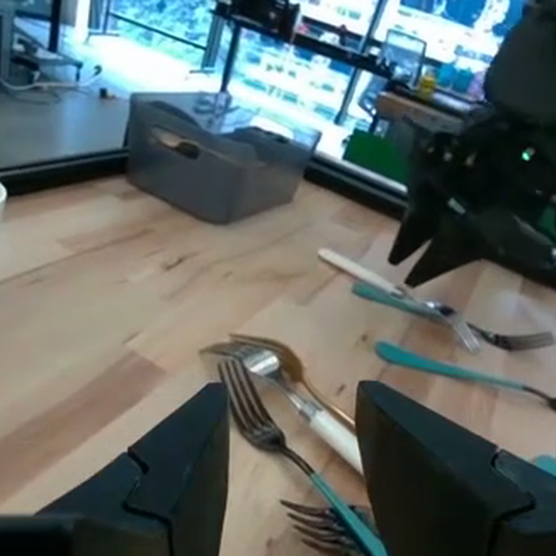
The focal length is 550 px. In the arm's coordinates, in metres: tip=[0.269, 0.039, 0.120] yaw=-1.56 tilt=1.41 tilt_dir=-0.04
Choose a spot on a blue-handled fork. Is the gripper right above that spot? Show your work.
Blue-handled fork: at (357, 529)
Spot straight below the gripper: below the image
Gap right in the image ≈ 0.084 m
Gap up in the image ≈ 0.085 m
Image right, in the arm's axes = (cos(yaw), sin(yaw)) = (cos(-1.56), sin(-1.56)) = (0.011, -1.000)
Image up, in the arm's axes = (-sin(yaw), cos(yaw)) = (1.000, 0.011)
Move = gap right × image right + gap up × image up = 0.084 × (0.011, -1.000) + 0.085 × (1.000, 0.011) = (0.086, -0.083) m
New position = tip + move = (0.269, 0.039) + (0.086, -0.083) = (0.355, -0.044) m
Length of the move = √(0.086² + (-0.083)²) = 0.120 m
Lined up (within 0.02 m)? 0.120 ≥ 0.02, so no
